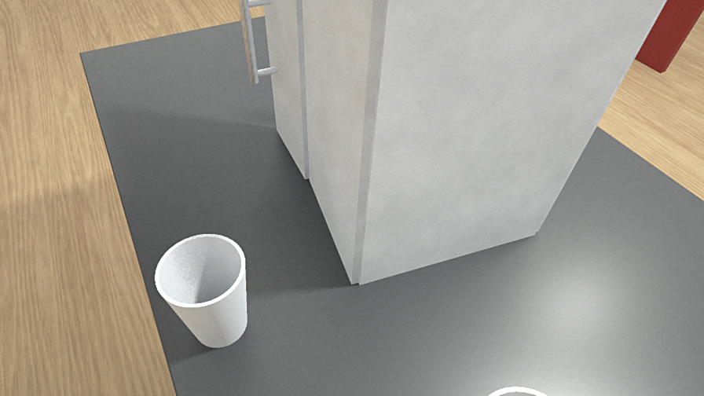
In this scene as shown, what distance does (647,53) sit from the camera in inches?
79.39

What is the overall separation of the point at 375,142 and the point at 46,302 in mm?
1152

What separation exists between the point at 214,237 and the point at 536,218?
14.03 inches

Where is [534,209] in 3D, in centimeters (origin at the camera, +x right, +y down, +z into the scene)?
(20.5, 1.3, 50.3)

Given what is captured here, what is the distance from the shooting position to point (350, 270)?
0.483 metres

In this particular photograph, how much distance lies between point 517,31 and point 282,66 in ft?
0.974

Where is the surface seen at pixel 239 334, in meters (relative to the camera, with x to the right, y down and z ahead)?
(-0.110, 0.133, 0.439)

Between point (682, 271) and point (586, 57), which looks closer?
point (586, 57)

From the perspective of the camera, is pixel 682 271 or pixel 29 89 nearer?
pixel 682 271

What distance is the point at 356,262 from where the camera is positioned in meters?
0.463

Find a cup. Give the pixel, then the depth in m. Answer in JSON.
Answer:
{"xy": [203, 281], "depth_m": 0.440}

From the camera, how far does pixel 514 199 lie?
47.3 cm

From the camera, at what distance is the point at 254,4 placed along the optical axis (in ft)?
1.595

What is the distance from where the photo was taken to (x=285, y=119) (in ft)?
1.948

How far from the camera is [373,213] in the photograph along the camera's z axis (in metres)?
0.406

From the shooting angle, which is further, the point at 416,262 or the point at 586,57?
the point at 416,262

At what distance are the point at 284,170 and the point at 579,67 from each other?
14.81 inches

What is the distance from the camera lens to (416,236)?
1.509 ft
